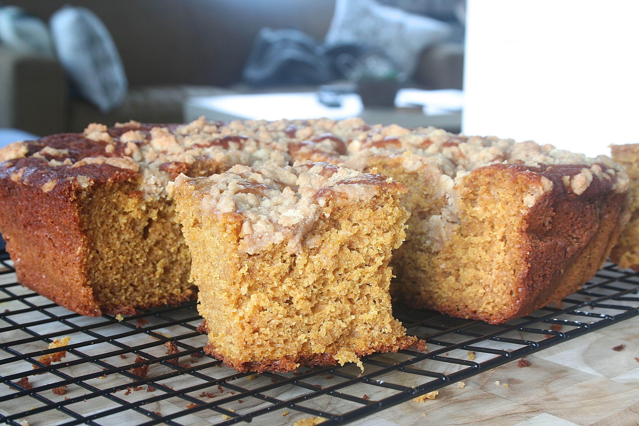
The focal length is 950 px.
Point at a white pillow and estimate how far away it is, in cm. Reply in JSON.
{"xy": [89, 56], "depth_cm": 338.5}
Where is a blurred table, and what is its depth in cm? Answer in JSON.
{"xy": [308, 111], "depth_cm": 288.4}
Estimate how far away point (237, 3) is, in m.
4.452
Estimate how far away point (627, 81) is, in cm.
202.3
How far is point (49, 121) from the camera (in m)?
3.222
